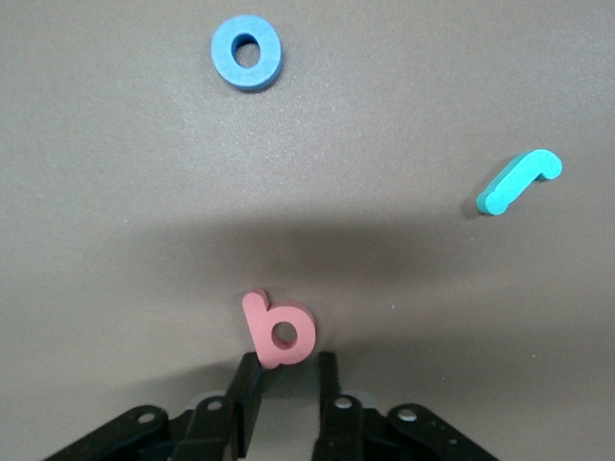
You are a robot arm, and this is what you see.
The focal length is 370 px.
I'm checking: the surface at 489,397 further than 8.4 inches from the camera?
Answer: No.
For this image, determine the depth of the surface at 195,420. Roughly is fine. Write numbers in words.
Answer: Four inches.
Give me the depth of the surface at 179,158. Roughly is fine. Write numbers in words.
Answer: Six inches.
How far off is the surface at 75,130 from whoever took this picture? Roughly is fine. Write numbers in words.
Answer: Six inches.
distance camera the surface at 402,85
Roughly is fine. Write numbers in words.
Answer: Six inches.
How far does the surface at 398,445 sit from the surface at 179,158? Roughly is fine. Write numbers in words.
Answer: Five inches.
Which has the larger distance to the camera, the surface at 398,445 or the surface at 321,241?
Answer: The surface at 321,241.
